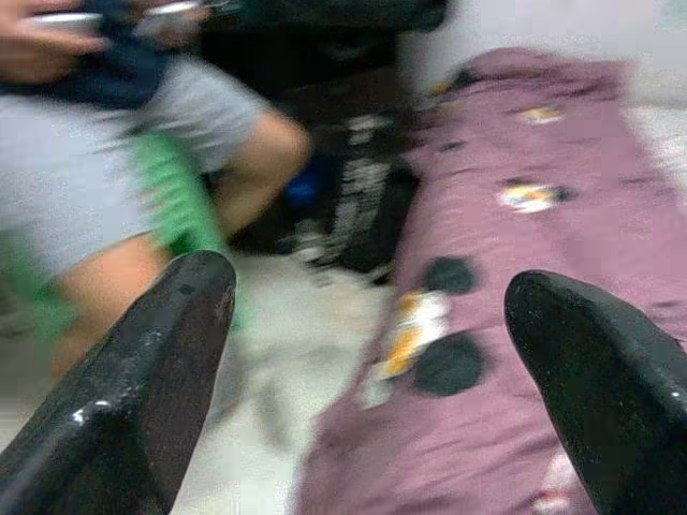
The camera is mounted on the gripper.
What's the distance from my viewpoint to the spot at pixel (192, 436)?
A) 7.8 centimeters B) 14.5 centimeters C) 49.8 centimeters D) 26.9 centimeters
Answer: A)
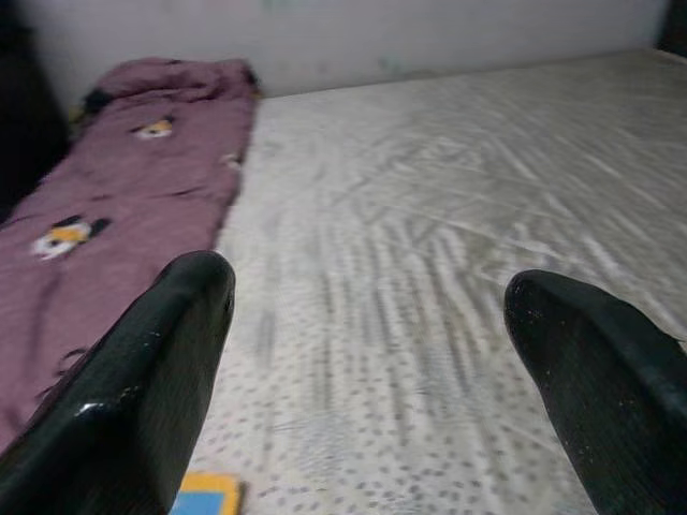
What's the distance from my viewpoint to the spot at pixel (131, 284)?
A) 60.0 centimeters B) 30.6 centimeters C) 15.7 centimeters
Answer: A)
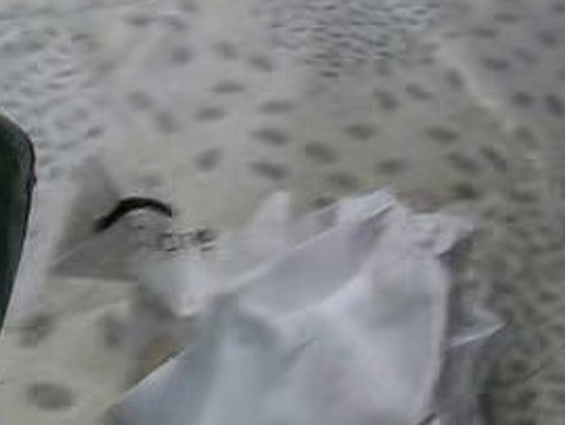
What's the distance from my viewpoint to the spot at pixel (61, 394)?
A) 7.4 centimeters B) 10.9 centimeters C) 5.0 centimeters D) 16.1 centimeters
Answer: D)
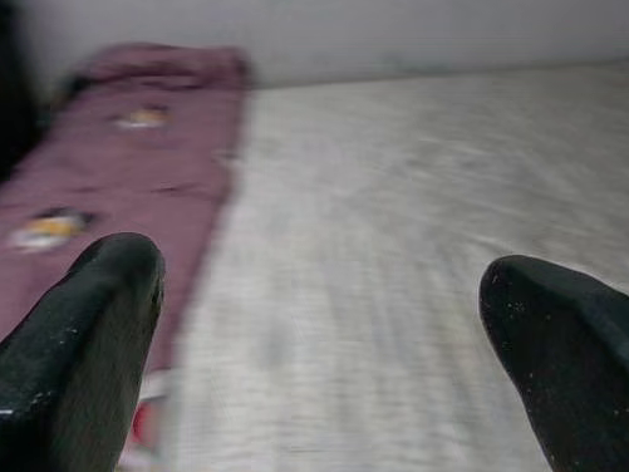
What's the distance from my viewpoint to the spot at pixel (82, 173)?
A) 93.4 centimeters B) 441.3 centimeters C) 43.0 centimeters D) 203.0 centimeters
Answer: A)
